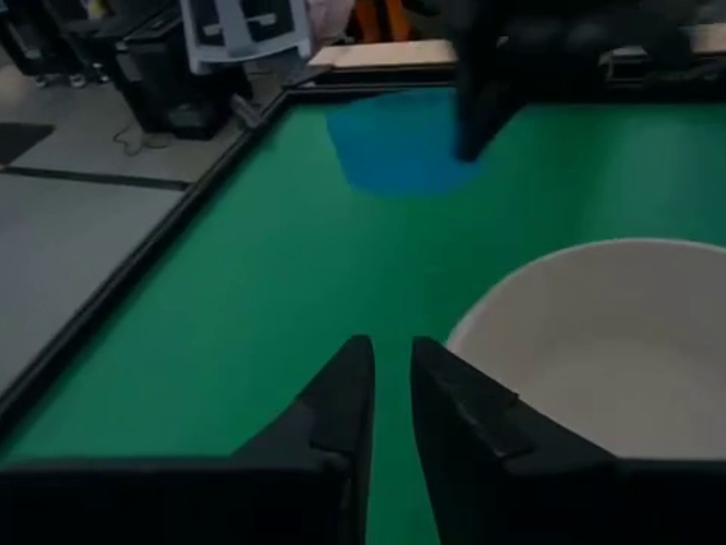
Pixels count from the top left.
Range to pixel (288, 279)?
45.0 cm
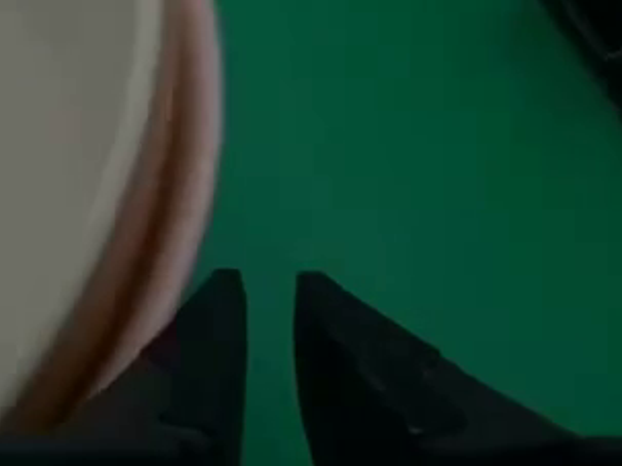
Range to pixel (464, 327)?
19.3 cm
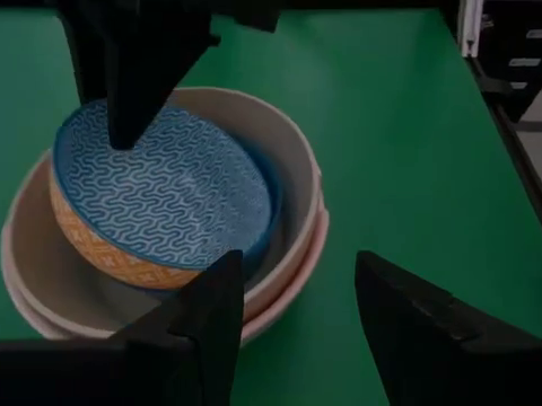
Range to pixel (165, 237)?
18.3 cm
